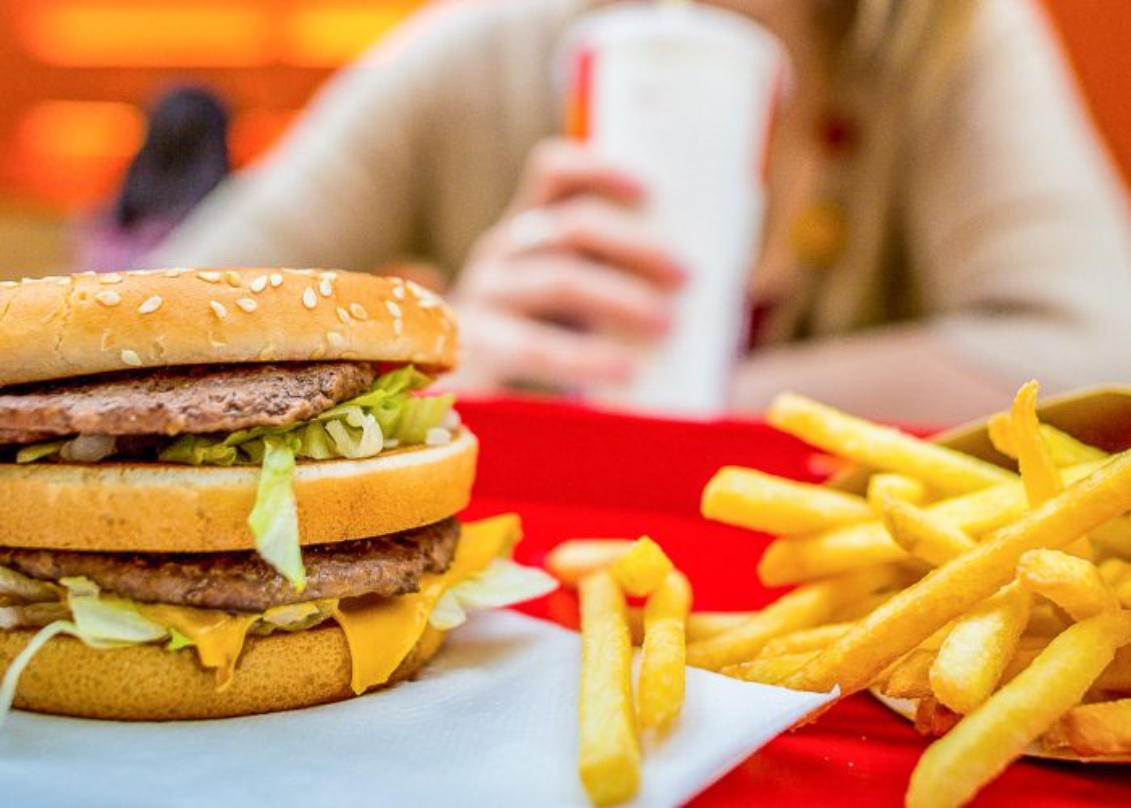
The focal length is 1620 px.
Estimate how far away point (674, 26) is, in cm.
37.7
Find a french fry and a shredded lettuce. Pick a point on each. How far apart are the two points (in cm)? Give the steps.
French fry: pixel (878, 538), depth ≈ 28.8 cm
Shredded lettuce: pixel (278, 513), depth ≈ 26.3 cm
Difference across the image ≈ 10.2 cm
Depth difference = 28.8 - 26.3 = 2.5 cm
Straight-line distance = sqrt(difference across the image^2 + depth difference^2) = sqrt(10.2^2 + 2.5^2) = 10.5 cm
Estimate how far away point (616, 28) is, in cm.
38.3
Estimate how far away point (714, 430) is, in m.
0.382
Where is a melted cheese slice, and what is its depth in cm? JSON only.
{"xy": [412, 611], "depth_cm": 28.4}
